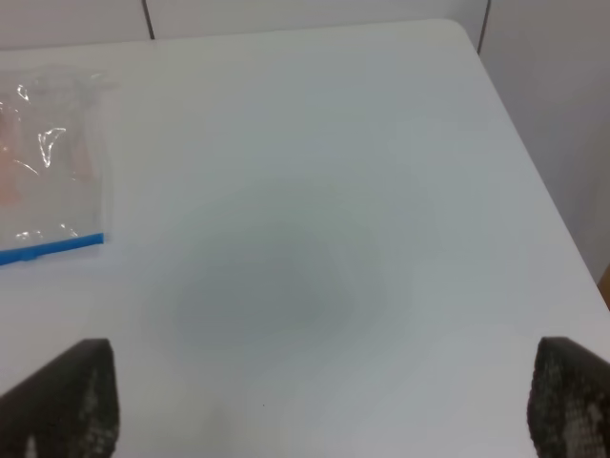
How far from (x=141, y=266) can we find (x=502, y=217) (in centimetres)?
29.6

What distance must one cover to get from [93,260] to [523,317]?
0.327 meters

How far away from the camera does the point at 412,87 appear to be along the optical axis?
605mm

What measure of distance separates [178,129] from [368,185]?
192 millimetres

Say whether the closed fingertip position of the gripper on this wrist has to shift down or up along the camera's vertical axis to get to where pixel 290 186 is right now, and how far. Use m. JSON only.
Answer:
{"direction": "up", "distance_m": 0.068}

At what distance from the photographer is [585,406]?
99mm

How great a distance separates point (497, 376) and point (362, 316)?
98mm

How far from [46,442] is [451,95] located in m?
0.565

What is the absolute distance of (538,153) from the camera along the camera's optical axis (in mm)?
866

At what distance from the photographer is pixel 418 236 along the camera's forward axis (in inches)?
18.60

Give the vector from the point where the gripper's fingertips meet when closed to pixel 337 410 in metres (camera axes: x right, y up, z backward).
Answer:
(0.017, -0.087, -0.257)

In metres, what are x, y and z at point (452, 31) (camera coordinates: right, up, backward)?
(0.167, 0.229, -0.675)

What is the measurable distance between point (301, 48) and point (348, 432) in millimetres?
433

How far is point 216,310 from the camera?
426mm

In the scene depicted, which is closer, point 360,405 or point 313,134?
point 360,405

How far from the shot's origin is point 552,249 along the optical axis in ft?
1.516

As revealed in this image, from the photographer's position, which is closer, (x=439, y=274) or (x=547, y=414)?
(x=547, y=414)

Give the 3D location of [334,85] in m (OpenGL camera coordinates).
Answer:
(0.028, 0.151, -0.607)

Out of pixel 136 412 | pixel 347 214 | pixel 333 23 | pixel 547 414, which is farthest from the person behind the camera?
pixel 333 23

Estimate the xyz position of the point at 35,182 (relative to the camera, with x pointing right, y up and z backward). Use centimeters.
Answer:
(-23.8, 4.1, -51.3)

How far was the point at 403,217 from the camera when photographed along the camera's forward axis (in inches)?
19.12

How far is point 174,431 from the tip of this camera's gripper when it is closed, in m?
0.281

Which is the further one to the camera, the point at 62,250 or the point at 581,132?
the point at 581,132

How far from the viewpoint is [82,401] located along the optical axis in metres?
0.103

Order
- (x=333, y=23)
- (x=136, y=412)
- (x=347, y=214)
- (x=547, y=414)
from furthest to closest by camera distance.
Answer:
(x=333, y=23) → (x=347, y=214) → (x=136, y=412) → (x=547, y=414)

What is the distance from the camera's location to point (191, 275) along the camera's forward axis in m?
0.448

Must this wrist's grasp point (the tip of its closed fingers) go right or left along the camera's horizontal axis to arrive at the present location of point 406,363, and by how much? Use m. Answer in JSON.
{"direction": "right", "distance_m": 0.065}
